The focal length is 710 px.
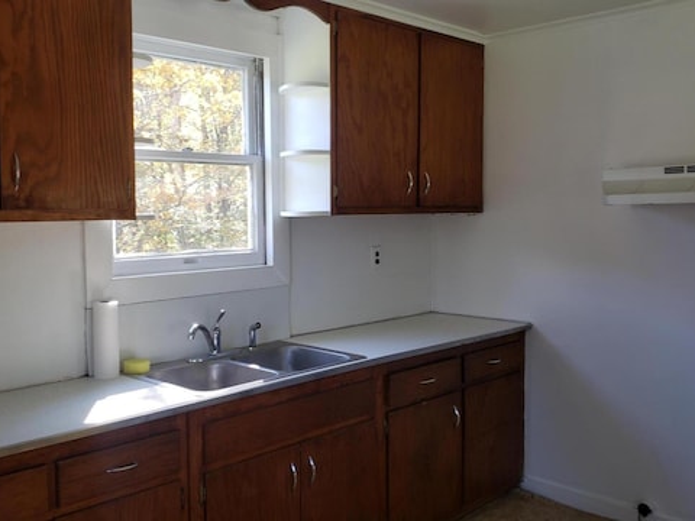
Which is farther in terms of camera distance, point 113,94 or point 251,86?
point 251,86

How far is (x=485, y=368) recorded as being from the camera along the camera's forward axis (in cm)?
331

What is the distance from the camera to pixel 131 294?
2568 mm

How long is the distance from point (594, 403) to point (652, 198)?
1.02 m

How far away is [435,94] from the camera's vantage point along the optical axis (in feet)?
11.0

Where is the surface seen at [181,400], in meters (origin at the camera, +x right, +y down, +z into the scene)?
(-0.50, 0.42, 2.11)

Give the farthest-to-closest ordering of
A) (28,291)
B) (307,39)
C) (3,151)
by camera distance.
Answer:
(307,39) > (28,291) > (3,151)

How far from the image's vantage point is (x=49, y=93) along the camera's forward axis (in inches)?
79.3

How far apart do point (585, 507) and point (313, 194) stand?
6.45ft

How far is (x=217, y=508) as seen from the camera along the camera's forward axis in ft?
7.21

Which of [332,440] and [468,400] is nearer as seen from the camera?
[332,440]

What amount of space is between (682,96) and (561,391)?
1.45 metres

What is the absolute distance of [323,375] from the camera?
251 centimetres

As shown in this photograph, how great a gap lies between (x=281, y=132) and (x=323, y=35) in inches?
17.5

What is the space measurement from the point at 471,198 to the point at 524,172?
0.29 meters

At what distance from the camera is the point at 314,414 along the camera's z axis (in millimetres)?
2501

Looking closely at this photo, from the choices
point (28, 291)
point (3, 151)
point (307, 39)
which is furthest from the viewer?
point (307, 39)

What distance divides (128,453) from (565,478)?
231cm

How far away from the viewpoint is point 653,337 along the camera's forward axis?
3176 mm

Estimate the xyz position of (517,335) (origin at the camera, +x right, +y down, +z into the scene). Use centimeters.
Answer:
(83, 36, 349)

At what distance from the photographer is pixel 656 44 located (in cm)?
311

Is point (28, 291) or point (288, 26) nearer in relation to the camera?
point (28, 291)

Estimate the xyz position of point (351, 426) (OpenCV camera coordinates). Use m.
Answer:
(0.01, 0.62, 2.65)
